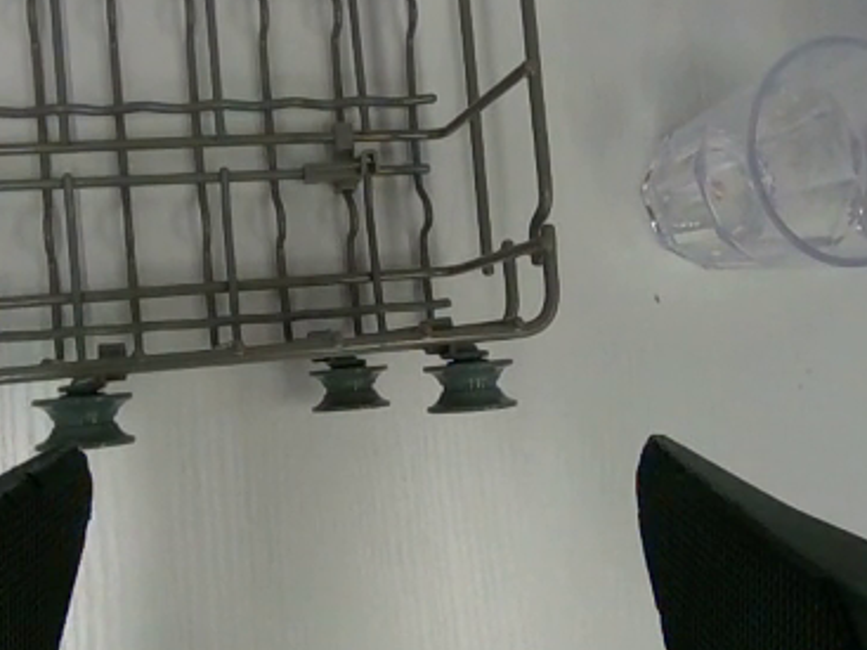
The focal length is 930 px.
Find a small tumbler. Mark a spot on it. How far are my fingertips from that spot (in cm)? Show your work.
Where the fingertips would meet: at (355, 459), depth ≈ 14.9 cm
Small tumbler: at (816, 164), depth ≈ 42.6 cm
Ahead = object depth − fingertip depth = 42.6 − 14.9 = 27.7 cm
Right of the fingertips ≈ 21.0 cm
Down from the fingertips ≈ -10.1 cm
Distance = √(ahead² + right² + down²) = √(27.7² + 21.0² + (-10.1)²) = 36.2 cm
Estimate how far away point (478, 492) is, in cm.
38.5
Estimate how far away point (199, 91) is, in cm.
36.3
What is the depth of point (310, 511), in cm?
36.9
